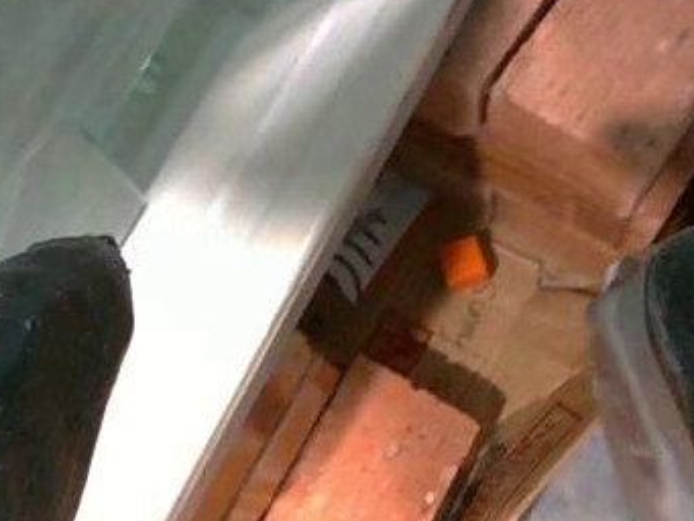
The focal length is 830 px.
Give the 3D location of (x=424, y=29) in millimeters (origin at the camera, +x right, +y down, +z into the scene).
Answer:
(36, -107, 380)

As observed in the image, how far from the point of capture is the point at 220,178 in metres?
0.368

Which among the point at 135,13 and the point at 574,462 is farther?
the point at 574,462

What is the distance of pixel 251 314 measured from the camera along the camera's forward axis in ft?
1.139

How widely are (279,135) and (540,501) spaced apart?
0.306 meters

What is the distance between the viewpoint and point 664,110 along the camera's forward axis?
394 mm

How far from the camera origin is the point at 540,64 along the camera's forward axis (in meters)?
0.421

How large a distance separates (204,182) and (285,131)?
0.043 metres

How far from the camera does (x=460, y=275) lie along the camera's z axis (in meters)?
0.569

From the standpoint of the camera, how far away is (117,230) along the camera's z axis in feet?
1.200

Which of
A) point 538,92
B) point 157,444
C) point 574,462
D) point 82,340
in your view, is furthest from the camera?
point 574,462

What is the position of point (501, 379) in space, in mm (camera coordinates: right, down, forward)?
(99, 76, 538)

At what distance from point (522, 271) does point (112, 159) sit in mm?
300

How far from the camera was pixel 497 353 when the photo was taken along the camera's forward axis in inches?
21.50

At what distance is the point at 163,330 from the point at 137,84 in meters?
0.110

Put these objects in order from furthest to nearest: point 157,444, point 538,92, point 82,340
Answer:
point 538,92 → point 157,444 → point 82,340

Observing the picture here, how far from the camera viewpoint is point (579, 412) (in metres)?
0.506

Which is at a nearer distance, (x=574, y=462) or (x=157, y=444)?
(x=157, y=444)

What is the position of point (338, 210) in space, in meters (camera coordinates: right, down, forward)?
(-0.004, -0.022, 0.362)

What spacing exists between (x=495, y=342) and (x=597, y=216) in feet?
0.380

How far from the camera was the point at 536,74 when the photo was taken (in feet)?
1.382

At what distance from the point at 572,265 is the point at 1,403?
1.680 ft
